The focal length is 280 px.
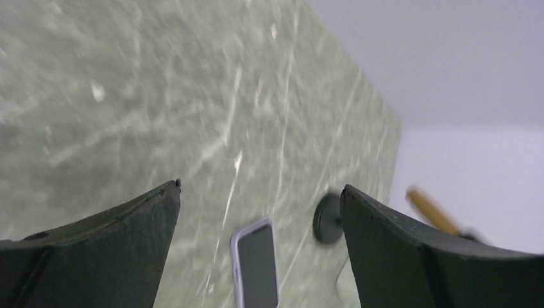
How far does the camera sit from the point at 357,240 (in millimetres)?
118

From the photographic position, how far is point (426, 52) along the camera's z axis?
1.644 feet

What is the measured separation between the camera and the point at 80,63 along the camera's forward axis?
228 mm

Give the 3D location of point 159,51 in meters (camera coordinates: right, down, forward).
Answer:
(-0.112, -0.105, 0.277)

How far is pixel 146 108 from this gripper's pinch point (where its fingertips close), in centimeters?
18.1

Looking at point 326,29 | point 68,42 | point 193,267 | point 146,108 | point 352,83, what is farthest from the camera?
point 352,83

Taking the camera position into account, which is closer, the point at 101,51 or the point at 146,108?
the point at 101,51

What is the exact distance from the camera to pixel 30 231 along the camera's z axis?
21.2 cm

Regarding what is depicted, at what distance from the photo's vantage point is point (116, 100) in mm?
251

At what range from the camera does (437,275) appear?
2.45 inches

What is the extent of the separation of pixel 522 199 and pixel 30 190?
35.50 inches

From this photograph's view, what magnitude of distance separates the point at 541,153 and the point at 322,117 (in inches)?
22.63

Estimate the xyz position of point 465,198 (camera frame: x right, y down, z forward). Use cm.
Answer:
(51.2, 11.3, 72.3)

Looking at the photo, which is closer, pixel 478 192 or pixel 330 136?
pixel 330 136

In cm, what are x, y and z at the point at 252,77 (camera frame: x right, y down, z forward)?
(-2.5, -10.5, 37.2)

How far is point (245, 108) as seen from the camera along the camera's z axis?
367mm

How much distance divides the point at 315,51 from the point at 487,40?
0.272 metres

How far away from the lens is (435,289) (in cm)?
6.3

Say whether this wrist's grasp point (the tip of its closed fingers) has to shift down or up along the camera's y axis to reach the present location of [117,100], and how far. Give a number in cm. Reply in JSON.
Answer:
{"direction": "up", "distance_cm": 6.8}

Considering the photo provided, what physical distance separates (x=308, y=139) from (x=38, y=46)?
0.367 metres

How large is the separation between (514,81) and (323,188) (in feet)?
1.368

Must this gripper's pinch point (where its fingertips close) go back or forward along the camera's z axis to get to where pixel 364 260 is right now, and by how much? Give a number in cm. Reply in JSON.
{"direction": "back", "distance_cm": 3.8}

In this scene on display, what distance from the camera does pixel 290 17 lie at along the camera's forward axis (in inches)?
16.60

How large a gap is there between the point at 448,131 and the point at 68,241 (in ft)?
3.026

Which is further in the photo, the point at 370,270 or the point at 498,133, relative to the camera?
the point at 498,133

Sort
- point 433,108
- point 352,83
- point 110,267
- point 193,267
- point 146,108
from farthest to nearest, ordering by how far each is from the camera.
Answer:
point 433,108
point 352,83
point 193,267
point 146,108
point 110,267

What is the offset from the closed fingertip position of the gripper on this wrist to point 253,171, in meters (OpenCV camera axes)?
(-0.019, 0.005, 0.237)
